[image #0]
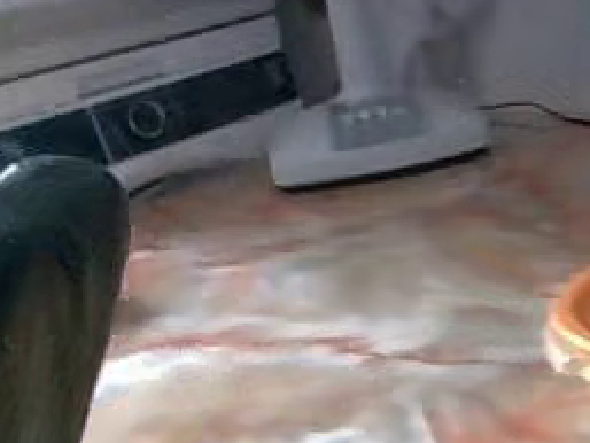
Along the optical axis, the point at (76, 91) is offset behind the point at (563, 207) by 0.441 m.
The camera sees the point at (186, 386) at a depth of 0.565 m.
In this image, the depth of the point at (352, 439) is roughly 0.469 m.
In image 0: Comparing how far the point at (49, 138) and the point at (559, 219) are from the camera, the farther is the point at (49, 138).
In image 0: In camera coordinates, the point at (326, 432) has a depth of 0.482 m.
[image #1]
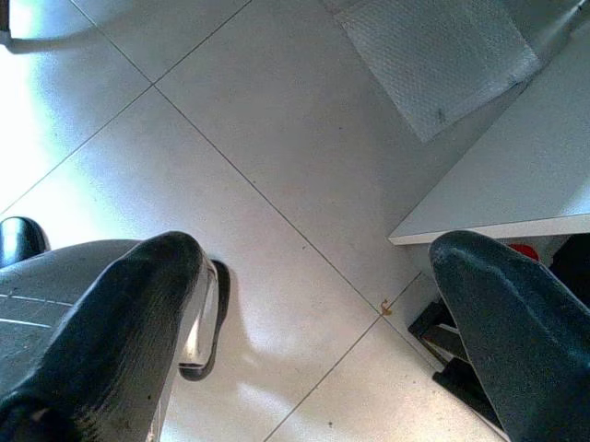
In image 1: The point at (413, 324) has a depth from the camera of 0.652 m.
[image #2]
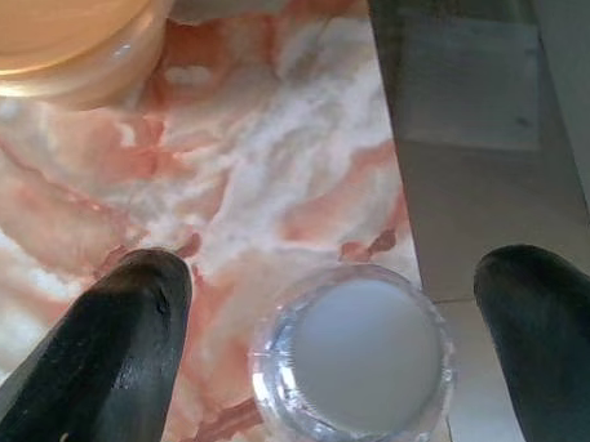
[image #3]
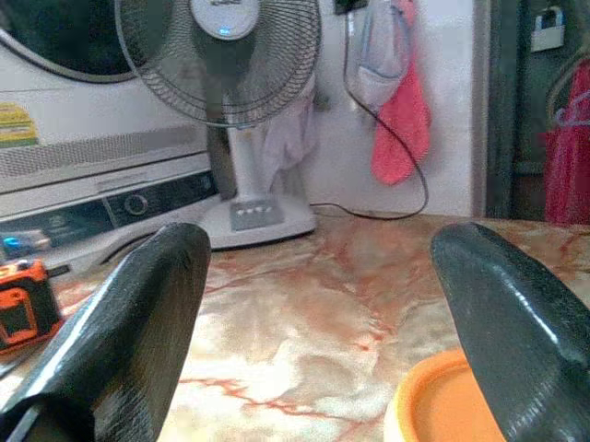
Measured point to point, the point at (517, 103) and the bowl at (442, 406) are 0.729 m apart.
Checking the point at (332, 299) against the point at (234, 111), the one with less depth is the point at (332, 299).
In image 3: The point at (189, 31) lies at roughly 0.600 m from the camera.
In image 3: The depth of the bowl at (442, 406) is 0.225 m.
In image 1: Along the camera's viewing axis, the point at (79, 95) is 0.618 m out.
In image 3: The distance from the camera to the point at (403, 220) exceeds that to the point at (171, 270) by 0.636 m.
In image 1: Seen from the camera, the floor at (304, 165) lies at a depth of 0.655 m.
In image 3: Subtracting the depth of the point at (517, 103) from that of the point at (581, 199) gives -0.136 m.
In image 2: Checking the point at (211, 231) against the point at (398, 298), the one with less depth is the point at (398, 298).
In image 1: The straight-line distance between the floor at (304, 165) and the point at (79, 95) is 0.391 m.
